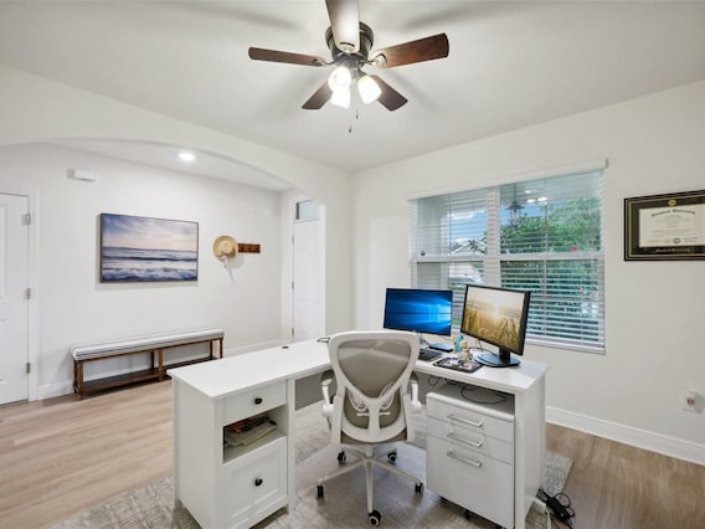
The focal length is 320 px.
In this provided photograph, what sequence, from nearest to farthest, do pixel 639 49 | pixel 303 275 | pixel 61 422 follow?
pixel 639 49, pixel 61 422, pixel 303 275

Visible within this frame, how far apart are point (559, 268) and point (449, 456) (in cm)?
190

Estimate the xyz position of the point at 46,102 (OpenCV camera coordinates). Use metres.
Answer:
(-2.04, -1.09, 2.27)

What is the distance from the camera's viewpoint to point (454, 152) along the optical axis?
3.39 m

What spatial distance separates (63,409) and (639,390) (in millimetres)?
5038

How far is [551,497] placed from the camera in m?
1.85

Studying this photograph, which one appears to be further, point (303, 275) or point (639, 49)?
point (303, 275)

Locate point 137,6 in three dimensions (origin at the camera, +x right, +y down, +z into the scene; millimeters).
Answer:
(-1064, -1281, 1662)

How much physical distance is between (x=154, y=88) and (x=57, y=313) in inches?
109

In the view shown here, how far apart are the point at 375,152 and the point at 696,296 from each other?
9.77 ft

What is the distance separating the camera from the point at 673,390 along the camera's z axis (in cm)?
222

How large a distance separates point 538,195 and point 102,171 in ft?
15.4

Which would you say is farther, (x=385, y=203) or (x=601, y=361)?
(x=385, y=203)

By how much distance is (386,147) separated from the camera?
11.3ft

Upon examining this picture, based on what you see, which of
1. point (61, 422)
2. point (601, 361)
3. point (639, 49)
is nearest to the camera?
point (639, 49)

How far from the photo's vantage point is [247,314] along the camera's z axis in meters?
5.12

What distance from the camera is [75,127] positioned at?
2.37 meters

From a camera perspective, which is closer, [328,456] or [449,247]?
[328,456]

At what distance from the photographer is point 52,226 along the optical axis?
3.58 m

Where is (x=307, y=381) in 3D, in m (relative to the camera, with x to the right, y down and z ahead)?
(-0.33, 0.87, 2.43)

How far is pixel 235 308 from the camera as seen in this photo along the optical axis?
498 centimetres

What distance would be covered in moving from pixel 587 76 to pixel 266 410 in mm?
2925

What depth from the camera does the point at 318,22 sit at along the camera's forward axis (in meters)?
1.73
